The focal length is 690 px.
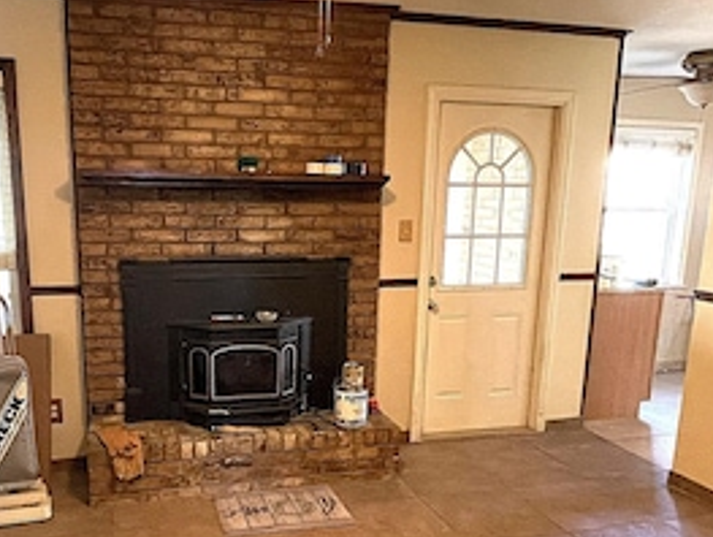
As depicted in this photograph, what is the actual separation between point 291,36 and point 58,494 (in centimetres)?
257

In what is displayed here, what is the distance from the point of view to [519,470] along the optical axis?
3.77m

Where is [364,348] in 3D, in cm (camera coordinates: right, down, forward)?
(2, 48, 390)

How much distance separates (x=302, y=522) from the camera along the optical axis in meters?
2.98

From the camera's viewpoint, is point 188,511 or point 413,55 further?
point 413,55

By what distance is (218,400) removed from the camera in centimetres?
341

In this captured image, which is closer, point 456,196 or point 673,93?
point 456,196

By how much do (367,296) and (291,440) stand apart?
0.94m

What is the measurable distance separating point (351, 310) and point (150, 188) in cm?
126

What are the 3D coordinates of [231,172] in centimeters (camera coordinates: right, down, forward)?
(-65, -45, 348)

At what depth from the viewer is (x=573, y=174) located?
438cm

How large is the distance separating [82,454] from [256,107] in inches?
79.5

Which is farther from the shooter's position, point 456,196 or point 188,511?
point 456,196

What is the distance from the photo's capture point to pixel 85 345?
3.39m

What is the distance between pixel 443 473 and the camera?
3677 mm

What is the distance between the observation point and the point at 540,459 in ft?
13.0

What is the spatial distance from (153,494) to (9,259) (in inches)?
53.5

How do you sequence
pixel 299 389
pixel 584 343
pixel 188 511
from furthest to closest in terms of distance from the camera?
pixel 584 343, pixel 299 389, pixel 188 511

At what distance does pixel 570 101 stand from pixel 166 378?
2806mm

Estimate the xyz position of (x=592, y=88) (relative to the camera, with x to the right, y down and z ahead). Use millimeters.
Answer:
(1338, -1004, 4361)

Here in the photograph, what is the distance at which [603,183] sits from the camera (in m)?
4.46

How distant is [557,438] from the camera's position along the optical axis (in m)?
4.34

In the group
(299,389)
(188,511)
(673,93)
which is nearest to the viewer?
(188,511)
